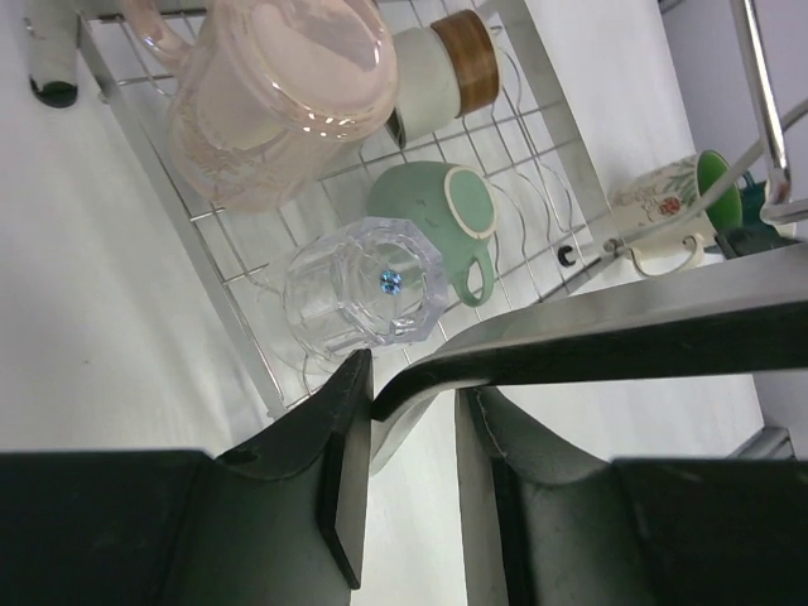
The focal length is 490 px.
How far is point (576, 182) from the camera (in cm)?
57.3
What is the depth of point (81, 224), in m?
0.29
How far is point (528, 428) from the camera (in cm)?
8.9
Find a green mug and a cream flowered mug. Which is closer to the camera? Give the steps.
Green mug: at (445, 198), depth ≈ 30.8 cm
Cream flowered mug: at (660, 195), depth ≈ 54.1 cm
Depths: 30.8 < 54.1
Answer: green mug
